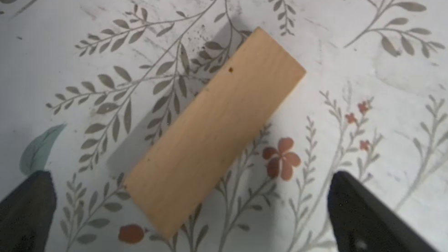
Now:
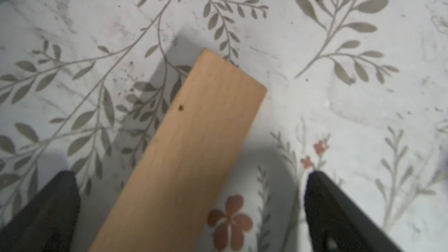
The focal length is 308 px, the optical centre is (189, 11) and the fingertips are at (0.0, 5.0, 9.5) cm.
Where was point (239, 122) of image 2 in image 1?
[277, 89]
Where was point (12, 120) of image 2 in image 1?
[111, 64]
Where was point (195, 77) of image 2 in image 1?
[246, 48]
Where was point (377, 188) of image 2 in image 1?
[414, 146]
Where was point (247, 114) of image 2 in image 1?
[286, 84]
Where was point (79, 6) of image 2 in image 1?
out of view
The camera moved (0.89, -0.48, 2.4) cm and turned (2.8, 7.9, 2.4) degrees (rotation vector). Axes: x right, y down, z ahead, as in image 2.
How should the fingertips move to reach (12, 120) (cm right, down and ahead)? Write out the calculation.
Same point in image 1: (111, 64)
Lens distortion: small
With the camera's turn undone = (111, 64) rotated by (-2.8, -7.9, -2.4) degrees = (66, 87)
Shift in x = 66 − 12 = 54 px
Pixels from centre = 66 − 189 = -123 px
Depth = (focal length × move right − pixels from centre × move ahead) ÷ shift = (308 × 0.89 − (-123) × 2.4) ÷ 54 = (274.12 − (-295.2)) ÷ 54 = 569.32 ÷ 54 = 10.5 cm
Right of the camera ≈ -6.0 cm
Down from the camera ≈ 3.5 cm
Offset = (right, down, depth) − fingertips = (-6.0, 3.5, 10.5) − (0.0, 5.0, 9.5) = (-6.0, -1.5, 1.0) cm
Would closing now pinch that exact spot? no
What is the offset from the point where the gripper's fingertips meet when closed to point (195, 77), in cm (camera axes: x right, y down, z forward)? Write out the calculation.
Same point in image 1: (246, 48)
Lens distortion: small, but non-square pixels can throw off triangulation
Estimated depth ≈ 9.7 cm
Right of the camera ≈ 0.2 cm
Down from the camera ≈ 1.9 cm
Offset = (right, down, depth) − fingertips = (0.2, 1.9, 9.7) − (0.0, 5.0, 9.5) = (0.2, -3.1, 0.2) cm
Would closing now pinch that exact spot? no
